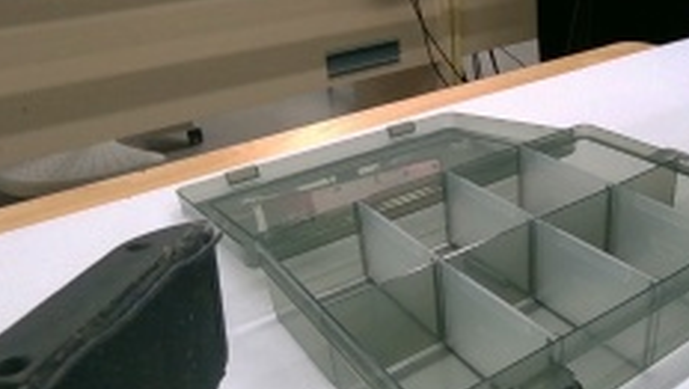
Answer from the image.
- depth of point x=654, y=1
In cm, please.
- roughly 135.6cm
- What's the distance from my viewpoint to point x=96, y=72? In cm, please.
- roughly 134.2cm
- What's the camera depth reading for point x=571, y=75? In cm, please.
- roughly 56.6cm
- Give an estimate of the distance between point x=631, y=354 and point x=687, y=191. In cm, please.
- roughly 11.6cm
- Let me know the depth of point x=687, y=191. In cm, please.
- roughly 28.9cm
- Say the depth of point x=271, y=54. In cm, please.
- roughly 148.2cm
- Is point x=515, y=387 or is point x=631, y=354 the farther one from the camera?
- point x=631, y=354
- Can you estimate how far point x=571, y=75 is from point x=515, y=387? In cm, please.
- roughly 44.5cm
